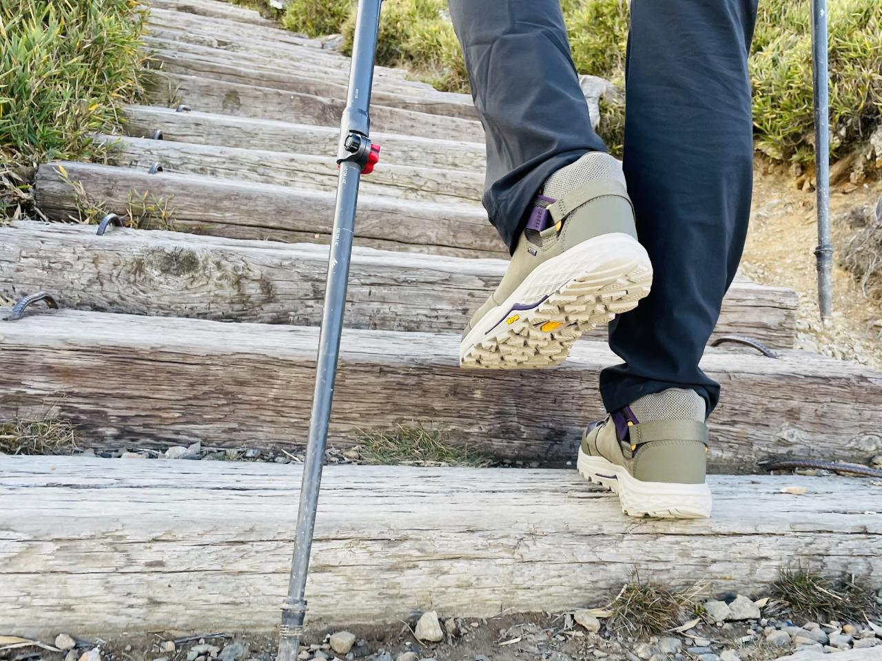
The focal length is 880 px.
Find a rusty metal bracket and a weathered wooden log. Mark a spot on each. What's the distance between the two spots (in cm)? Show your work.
Rusty metal bracket: at (746, 343), depth ≈ 147.9 cm
Weathered wooden log: at (267, 211), depth ≈ 162.7 cm
Difference in the image plane ≈ 87.0 cm
Depth difference = 162.7 - 147.9 = 14.8 cm
Total distance = √(difference in the image plane² + depth difference²) = √(87.0² + 14.8²) = 88.2 cm
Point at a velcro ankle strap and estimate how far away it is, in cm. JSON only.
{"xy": [586, 197], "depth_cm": 93.7}
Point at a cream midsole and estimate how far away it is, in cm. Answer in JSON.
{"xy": [567, 273], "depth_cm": 92.4}
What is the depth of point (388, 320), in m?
1.426
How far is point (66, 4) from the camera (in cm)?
197.5
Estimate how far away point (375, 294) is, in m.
1.416
